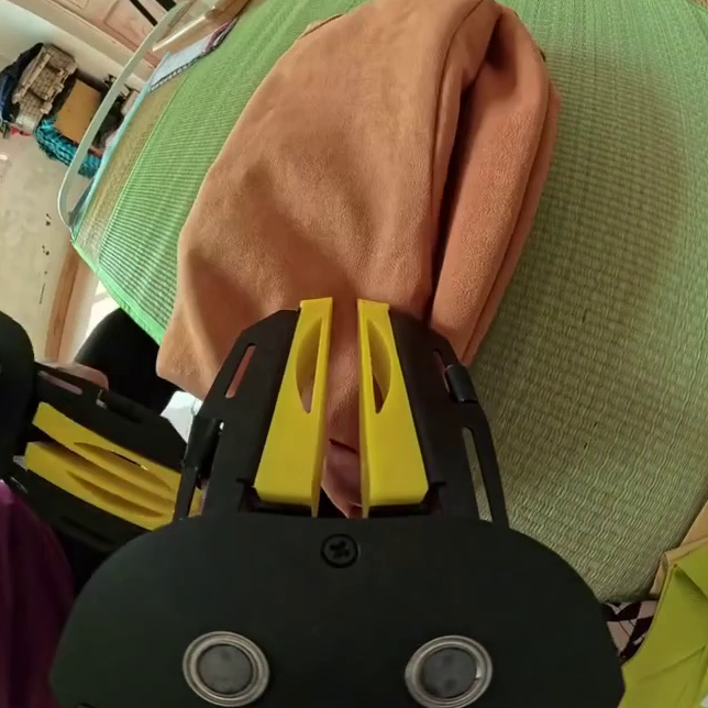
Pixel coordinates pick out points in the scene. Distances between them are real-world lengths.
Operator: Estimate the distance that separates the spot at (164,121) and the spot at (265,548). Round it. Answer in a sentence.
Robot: They're about 86 centimeters apart.
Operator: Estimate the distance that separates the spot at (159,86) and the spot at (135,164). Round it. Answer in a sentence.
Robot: They're about 34 centimeters apart.
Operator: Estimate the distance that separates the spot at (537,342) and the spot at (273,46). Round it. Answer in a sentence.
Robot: They're about 63 centimeters apart.
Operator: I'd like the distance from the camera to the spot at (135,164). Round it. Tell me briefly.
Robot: 54 centimeters or so.
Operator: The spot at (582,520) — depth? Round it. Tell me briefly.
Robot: Close to 17 centimeters.
